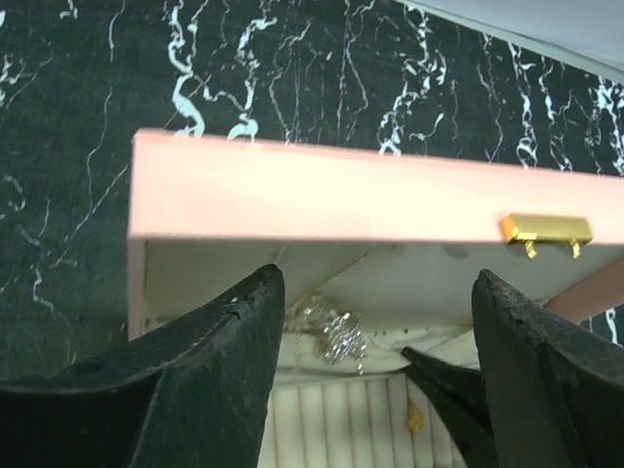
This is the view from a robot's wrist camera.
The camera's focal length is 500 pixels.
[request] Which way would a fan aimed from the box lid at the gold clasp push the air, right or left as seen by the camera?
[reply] Right
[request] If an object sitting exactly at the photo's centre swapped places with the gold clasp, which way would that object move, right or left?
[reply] Right
